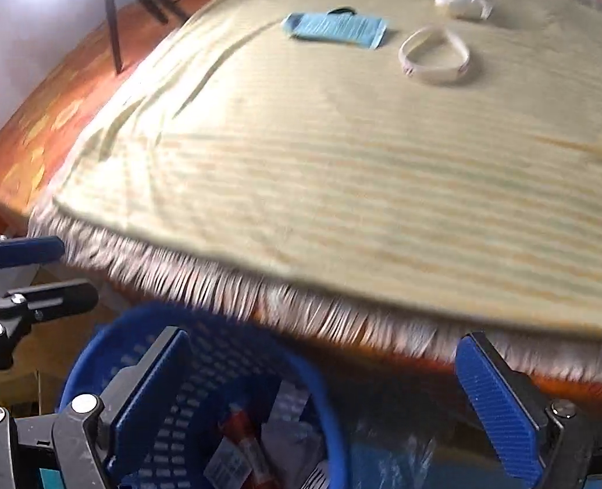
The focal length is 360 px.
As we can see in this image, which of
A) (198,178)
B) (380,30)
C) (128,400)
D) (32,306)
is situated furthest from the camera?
(380,30)

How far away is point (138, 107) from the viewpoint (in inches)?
12.38

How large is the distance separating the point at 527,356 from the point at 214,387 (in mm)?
366

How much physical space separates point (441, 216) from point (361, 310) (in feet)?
0.222

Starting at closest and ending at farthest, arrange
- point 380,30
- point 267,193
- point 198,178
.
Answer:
1. point 267,193
2. point 198,178
3. point 380,30

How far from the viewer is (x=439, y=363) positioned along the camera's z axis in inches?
6.08

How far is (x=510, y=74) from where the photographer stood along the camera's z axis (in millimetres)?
228

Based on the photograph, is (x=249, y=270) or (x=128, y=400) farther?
(x=249, y=270)

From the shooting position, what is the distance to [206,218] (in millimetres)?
224

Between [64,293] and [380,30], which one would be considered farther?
[380,30]

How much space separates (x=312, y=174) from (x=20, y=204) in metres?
0.371

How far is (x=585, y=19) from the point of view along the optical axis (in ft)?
0.831

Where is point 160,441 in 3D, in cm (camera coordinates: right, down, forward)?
(-16.4, 22.7, 34.5)

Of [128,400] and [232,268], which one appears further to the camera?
[232,268]

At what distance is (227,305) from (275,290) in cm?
3.0

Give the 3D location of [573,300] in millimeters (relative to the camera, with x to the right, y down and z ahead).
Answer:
(138, 30, 143)

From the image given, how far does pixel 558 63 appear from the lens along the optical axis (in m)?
0.224

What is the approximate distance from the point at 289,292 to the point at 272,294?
0.033 feet

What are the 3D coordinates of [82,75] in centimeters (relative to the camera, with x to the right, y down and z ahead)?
(-39.9, -29.8, 50.6)

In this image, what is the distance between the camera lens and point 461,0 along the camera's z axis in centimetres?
26.1

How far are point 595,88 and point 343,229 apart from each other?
0.832 ft

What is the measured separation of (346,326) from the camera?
17.4 centimetres

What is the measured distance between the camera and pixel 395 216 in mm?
192
